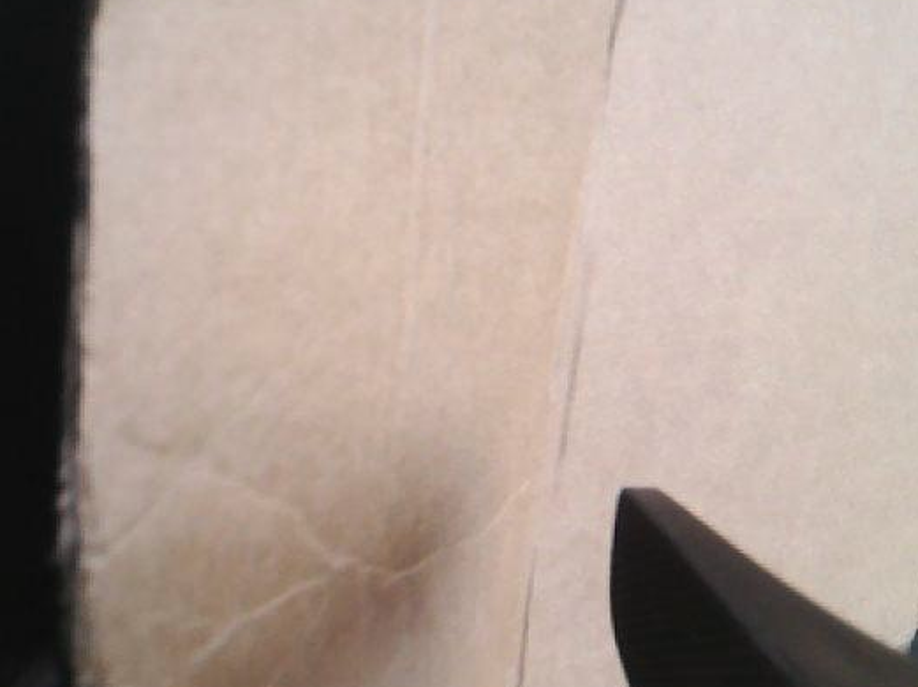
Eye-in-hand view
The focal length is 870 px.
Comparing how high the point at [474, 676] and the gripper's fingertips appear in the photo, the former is lower.
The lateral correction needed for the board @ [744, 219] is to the right.
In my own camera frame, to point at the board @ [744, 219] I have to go up.
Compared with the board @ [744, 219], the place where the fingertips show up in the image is lower.
